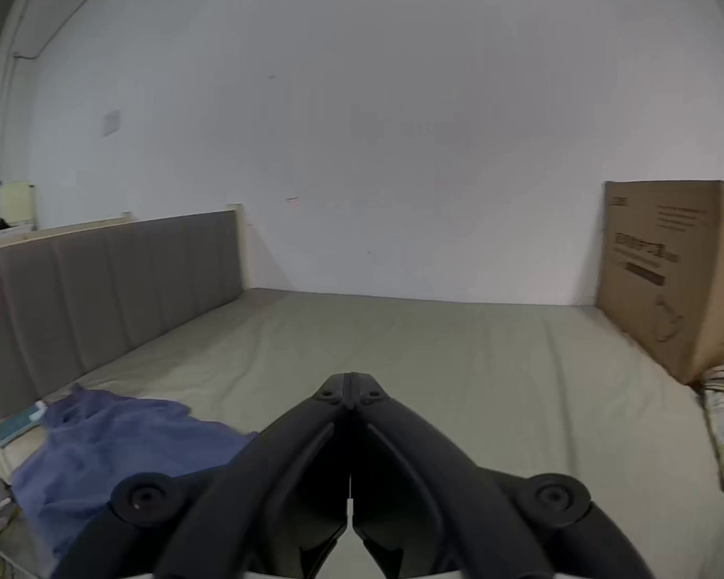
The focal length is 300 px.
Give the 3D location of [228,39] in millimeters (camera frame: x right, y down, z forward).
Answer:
(-622, -1150, 941)

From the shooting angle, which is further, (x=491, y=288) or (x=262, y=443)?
(x=491, y=288)

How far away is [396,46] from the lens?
2.786 feet

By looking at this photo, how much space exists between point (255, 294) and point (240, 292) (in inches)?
3.15

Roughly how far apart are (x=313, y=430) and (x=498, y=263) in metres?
1.093

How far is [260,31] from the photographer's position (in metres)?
0.909

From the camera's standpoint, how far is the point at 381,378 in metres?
0.632

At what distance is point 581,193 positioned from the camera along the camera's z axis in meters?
0.876

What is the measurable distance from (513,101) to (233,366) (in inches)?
48.47

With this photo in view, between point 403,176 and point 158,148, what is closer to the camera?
point 403,176

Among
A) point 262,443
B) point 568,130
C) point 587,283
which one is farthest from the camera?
point 587,283

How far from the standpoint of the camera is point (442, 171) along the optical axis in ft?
3.199

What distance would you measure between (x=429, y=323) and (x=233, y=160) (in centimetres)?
104.0

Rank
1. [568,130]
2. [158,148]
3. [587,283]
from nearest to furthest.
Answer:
1. [568,130]
2. [587,283]
3. [158,148]

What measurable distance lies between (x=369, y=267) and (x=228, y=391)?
28.53 inches

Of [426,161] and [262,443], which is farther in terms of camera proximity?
[426,161]

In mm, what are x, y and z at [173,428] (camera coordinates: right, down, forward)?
(-333, 262, 428)

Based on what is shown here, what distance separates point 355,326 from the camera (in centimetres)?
89.6

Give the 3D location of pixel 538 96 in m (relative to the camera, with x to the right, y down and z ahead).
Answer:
(0.664, -0.683, 0.801)

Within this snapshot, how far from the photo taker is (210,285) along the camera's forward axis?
1.007 meters

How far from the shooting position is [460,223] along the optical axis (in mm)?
1018

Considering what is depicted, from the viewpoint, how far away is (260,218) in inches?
46.46

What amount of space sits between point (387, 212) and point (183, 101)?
1175 mm
